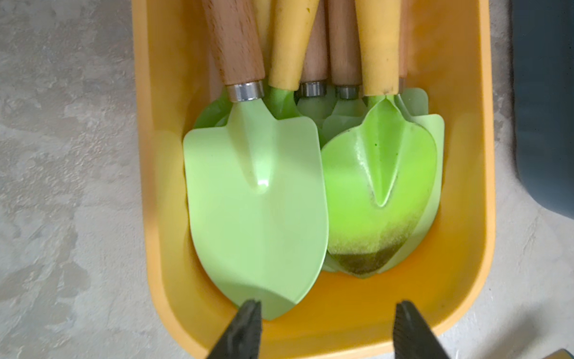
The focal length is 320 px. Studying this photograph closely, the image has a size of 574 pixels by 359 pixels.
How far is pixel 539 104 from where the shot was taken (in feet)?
0.59

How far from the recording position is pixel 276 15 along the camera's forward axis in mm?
160

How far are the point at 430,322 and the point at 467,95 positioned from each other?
0.11m

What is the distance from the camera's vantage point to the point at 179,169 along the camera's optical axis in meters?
0.17

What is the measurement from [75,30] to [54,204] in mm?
95

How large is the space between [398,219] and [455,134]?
2.16 inches

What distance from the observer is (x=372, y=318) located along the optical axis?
0.558 ft

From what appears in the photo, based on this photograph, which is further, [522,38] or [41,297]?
[41,297]

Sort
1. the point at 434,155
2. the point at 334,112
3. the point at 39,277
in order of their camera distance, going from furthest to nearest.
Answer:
the point at 39,277
the point at 334,112
the point at 434,155

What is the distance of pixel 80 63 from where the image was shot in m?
0.20

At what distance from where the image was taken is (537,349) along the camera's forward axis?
9.10 inches

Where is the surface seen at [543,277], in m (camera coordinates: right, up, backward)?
(0.195, -0.070, -0.225)

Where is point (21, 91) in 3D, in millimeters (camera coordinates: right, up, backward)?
(-147, 48, -202)

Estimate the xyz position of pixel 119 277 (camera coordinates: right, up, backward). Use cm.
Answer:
(-9.6, -5.2, -21.7)

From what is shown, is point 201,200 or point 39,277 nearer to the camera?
point 201,200

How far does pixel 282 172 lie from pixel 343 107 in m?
0.05

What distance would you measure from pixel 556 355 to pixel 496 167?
12.4cm

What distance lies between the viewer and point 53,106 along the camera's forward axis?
0.666 ft

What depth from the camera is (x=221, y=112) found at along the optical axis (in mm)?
188

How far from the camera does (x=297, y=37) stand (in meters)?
0.16

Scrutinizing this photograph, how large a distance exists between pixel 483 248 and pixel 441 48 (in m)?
0.10

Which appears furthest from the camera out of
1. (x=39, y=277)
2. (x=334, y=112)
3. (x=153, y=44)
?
(x=39, y=277)

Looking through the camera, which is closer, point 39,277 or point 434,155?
point 434,155
